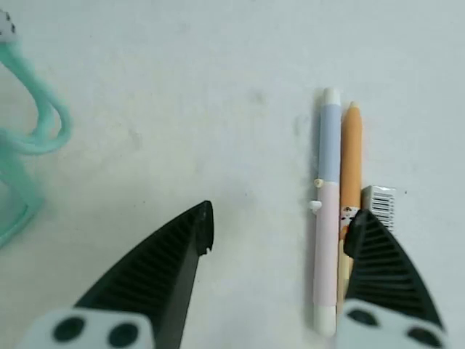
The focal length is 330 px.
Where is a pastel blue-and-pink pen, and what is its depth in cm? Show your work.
Location: (324, 211)
Edges: (322, 334), (327, 89)
Size in pixels = √((327 − 322)² + (334 − 89)²) = 245 px
True size ≈ 14.8 cm
Depth = focal length × true size ÷ size in pixels = 330 × 14.8 ÷ 245 = 19.9 cm
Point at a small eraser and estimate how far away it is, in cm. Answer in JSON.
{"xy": [381, 206], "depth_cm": 18.6}
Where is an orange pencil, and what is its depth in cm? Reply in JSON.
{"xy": [351, 160], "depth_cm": 19.9}
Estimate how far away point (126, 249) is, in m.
0.187
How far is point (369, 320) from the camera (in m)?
0.072
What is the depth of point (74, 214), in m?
0.194
